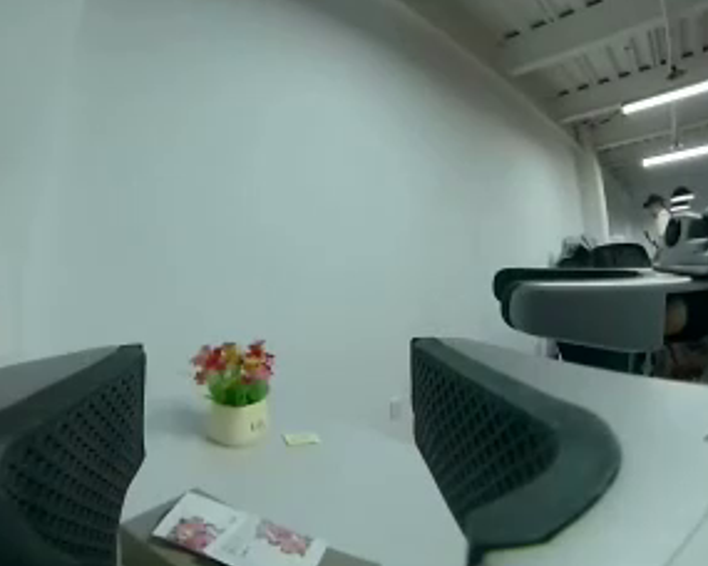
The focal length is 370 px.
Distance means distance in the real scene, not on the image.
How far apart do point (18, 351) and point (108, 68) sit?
865mm

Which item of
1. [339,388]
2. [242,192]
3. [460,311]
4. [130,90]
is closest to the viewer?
[130,90]

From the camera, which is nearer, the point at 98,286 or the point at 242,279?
the point at 98,286

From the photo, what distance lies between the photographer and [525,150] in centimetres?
316.3

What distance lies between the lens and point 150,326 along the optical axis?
1.08m

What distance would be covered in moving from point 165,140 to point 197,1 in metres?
0.60

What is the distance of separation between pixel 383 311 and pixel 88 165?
140.0 centimetres

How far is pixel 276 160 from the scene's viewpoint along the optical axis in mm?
1365

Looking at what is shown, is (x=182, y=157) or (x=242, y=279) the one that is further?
(x=242, y=279)

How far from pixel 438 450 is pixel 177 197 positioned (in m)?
1.20

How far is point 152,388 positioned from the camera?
110.2cm

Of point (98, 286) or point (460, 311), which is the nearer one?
point (98, 286)

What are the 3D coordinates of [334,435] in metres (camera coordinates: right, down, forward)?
(-0.034, 0.324, 0.825)

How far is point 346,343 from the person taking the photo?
5.533ft

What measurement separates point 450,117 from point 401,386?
5.345 feet

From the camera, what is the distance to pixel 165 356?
3.692 feet

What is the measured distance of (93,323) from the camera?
3.132 feet

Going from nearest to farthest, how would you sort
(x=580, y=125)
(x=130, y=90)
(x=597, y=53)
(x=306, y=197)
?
1. (x=130, y=90)
2. (x=306, y=197)
3. (x=597, y=53)
4. (x=580, y=125)

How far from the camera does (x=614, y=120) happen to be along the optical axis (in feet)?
13.56

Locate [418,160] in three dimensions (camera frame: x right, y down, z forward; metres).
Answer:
(0.374, -0.658, 2.018)

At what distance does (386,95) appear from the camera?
182.4cm

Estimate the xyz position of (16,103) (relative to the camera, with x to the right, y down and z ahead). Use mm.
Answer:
(-764, -354, 563)

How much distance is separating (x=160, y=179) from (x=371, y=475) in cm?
98.0
